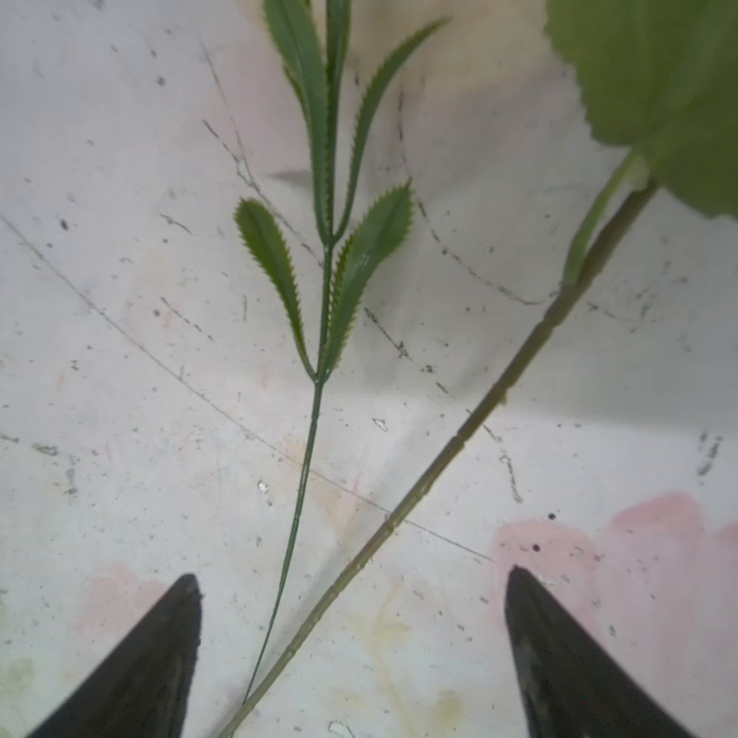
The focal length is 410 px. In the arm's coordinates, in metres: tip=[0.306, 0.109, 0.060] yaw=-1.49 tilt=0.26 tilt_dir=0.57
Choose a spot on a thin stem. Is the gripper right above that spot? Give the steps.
Thin stem: pixel (442, 459)
Where the gripper would land: (370, 477)
Error right in the image: about 0.025 m
Error up in the image: about 0.009 m
Image right, in the arm's axes = (cos(yaw), sin(yaw)) = (cos(-1.49), sin(-1.49)) = (0.081, -0.997)
Image up, in the arm's axes = (-sin(yaw), cos(yaw)) = (0.997, 0.081)
Move = error right * image right + error up * image up = 0.025 * (0.081, -0.997) + 0.009 * (0.997, 0.081) = (0.011, -0.024) m
Target = tip + move = (0.306, 0.109) + (0.011, -0.024) = (0.317, 0.085) m
Distance to move = sqrt(0.011^2 + (-0.024)^2) = 0.026 m
Lined up (within 0.02 m)? 0.026 >= 0.02, so no
